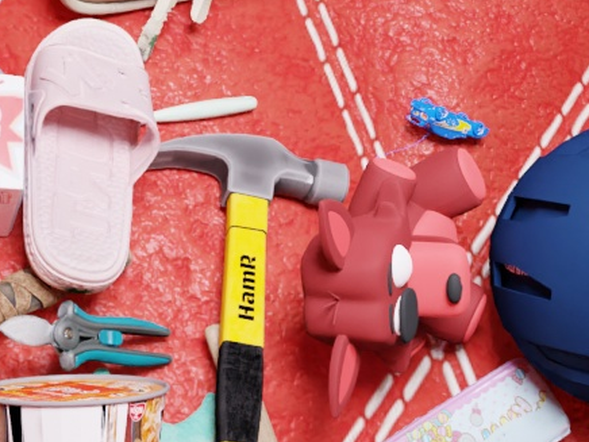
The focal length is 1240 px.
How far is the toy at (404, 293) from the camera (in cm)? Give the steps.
Opposite edges: (460, 146), (334, 414)
Actual size ≈ 21.6 cm
Size in the image = √((460 - 334)² + (414 - 146)²) = 296 px
Depth = focal length · actual size / size in the image = 1240 · 21.6 / 296 = 90.5 cm
